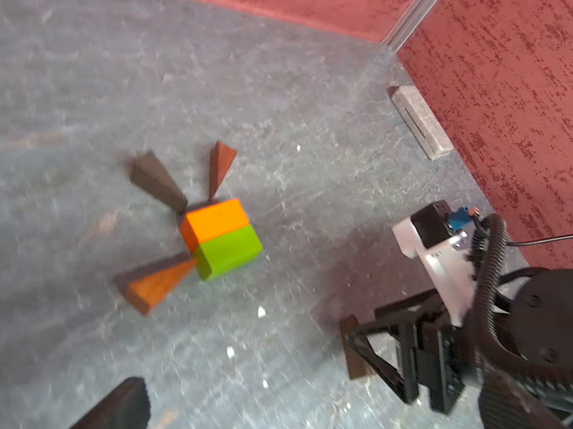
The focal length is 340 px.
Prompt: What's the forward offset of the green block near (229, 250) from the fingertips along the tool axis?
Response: Roughly 219 mm ahead of the tips.

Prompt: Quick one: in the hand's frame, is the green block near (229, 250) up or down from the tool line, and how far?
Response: It's 108 mm down.

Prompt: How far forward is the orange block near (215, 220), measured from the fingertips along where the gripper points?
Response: 237 mm.

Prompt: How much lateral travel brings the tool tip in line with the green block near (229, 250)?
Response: 85 mm left, roughly.

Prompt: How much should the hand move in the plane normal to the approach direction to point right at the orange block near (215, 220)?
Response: Go 101 mm left and 87 mm down.

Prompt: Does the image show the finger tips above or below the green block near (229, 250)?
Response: In the image, the finger tips are below the green block near (229, 250).

